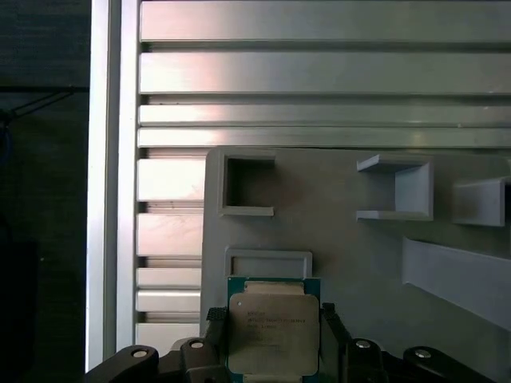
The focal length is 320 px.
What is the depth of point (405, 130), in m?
0.232
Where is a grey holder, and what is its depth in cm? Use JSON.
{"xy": [359, 240], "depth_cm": 22.2}
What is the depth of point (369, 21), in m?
0.235
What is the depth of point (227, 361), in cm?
14.6
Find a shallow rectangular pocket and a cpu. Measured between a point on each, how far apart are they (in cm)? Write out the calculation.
Shallow rectangular pocket: pixel (269, 264), depth ≈ 21.3 cm
Cpu: pixel (273, 330), depth ≈ 14.9 cm
Gap in the image plane ≈ 1.7 cm
Depth gap = 21.3 − 14.9 = 6.4 cm
Straight-line distance = √(gap in the image plane² + depth gap²) = √(1.7² + 6.4²) = 6.6 cm
